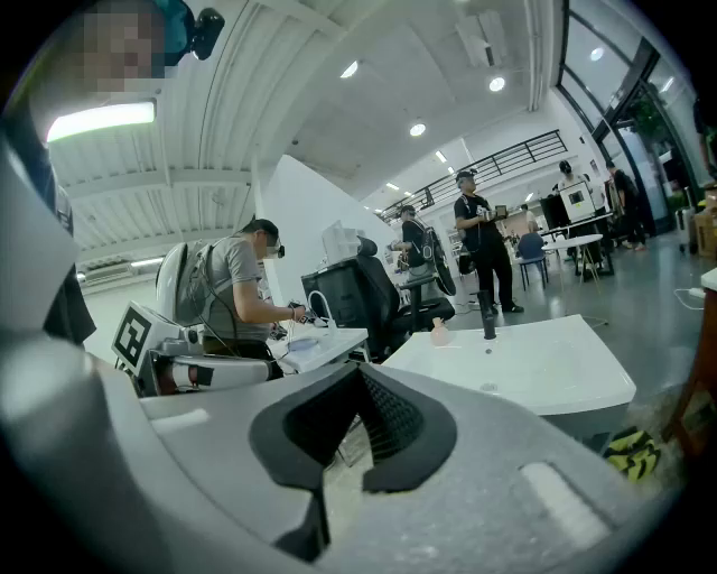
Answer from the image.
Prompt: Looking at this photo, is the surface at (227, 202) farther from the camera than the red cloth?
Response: The camera can't see the red cloth from here.

Prompt: Assess if the faucet is at a larger distance from the camera than the surface at (217, 224).
Response: No

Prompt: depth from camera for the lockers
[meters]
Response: I can't see the lockers here.

